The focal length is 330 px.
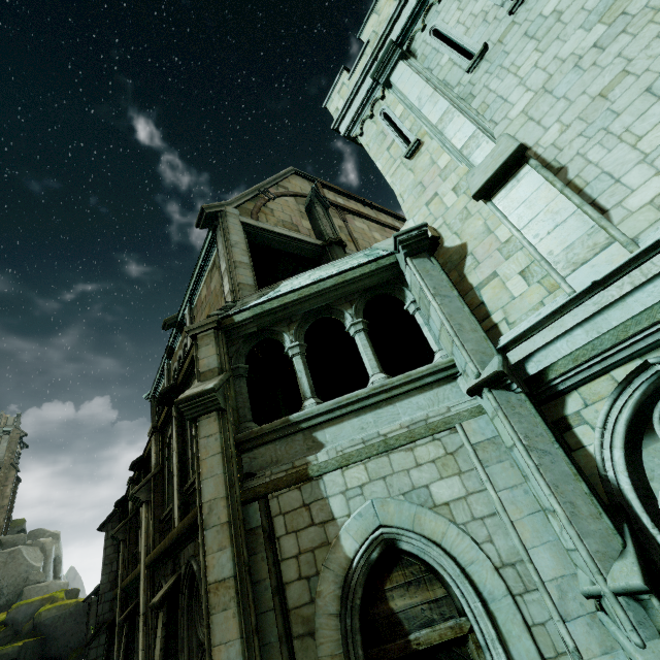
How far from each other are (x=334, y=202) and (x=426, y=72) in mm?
9142

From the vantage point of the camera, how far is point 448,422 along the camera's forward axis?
204 inches

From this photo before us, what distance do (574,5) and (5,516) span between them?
200ft

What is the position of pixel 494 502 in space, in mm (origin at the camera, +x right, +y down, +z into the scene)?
(2247, 2360, 4508)

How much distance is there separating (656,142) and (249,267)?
888cm

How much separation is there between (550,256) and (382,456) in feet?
12.6

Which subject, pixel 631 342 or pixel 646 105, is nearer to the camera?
pixel 631 342

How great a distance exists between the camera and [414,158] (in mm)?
8094

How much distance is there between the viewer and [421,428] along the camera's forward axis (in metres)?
5.23

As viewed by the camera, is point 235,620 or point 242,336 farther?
point 242,336

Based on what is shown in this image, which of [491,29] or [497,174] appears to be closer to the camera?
[497,174]

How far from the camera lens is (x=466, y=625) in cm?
402

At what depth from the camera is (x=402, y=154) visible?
844 centimetres

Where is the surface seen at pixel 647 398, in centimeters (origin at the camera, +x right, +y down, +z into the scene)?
(401, 87, 417)

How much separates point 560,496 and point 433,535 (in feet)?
5.48

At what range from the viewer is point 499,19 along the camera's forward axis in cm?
656

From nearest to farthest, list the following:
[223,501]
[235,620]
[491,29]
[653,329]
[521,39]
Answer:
[653,329] < [235,620] < [223,501] < [521,39] < [491,29]

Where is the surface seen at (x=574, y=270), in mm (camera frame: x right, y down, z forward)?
(3311, -802, 4461)

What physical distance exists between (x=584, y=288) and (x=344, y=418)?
3992 millimetres

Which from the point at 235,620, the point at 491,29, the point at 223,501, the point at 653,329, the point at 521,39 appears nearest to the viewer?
the point at 653,329

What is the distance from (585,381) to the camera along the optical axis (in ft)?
14.7

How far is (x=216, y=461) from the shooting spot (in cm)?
533

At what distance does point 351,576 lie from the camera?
173 inches
